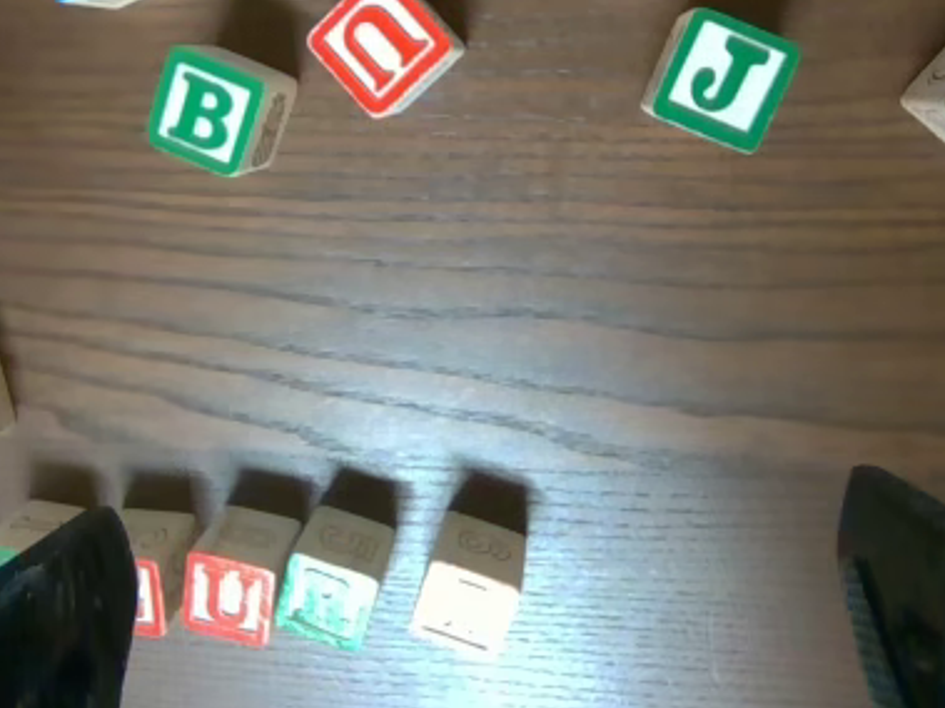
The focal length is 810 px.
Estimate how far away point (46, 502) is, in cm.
30.2
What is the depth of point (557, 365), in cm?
26.5
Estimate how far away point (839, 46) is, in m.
0.23
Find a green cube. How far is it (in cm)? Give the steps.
Pixel: (726, 66)
Opposite edges: (665, 55), (779, 104)
Size in pixels = √((779 - 665)² + (104 - 55)²) = 124 px
Physical size ≈ 3.2 cm
Distance = focal length · physical size / size in pixels = 810 · 3.2 / 124 = 20.9 cm
